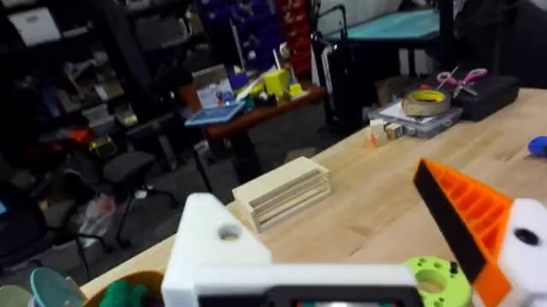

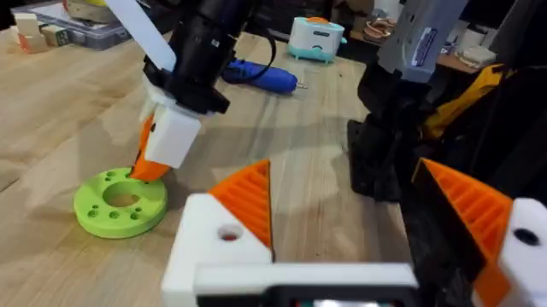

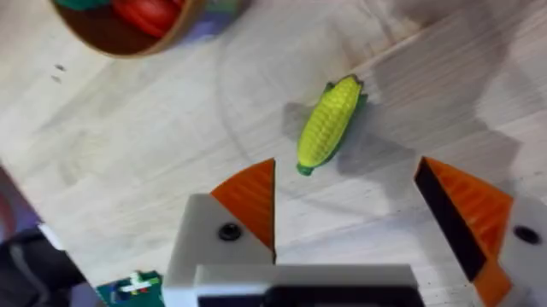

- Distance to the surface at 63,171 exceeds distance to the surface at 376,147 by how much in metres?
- 0.2 meters
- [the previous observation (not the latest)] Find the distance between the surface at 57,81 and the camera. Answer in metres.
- 0.5 meters
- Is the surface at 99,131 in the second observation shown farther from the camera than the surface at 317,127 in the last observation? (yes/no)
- yes
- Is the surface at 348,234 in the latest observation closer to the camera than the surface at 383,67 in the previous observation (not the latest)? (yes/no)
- yes
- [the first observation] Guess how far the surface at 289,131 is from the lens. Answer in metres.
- 3.3 meters
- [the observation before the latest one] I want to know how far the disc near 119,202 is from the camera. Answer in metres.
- 0.3 meters
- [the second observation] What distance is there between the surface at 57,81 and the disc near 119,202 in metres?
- 0.3 meters
